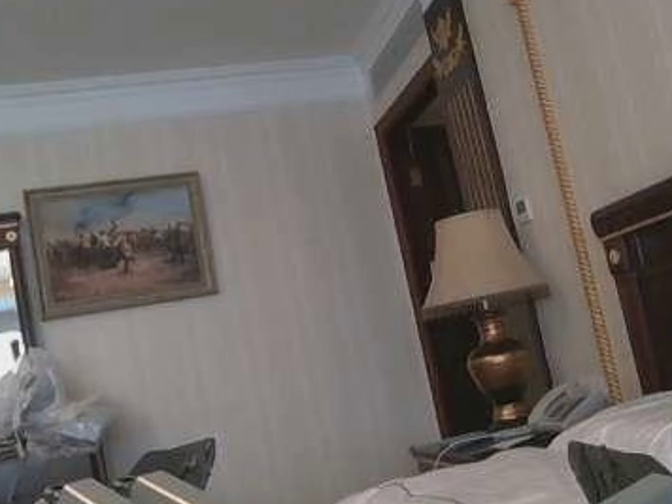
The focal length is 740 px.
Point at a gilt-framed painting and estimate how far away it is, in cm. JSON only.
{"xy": [123, 242], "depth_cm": 348.9}
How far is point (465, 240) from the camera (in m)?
2.415
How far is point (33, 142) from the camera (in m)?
3.464
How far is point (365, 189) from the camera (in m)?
3.844
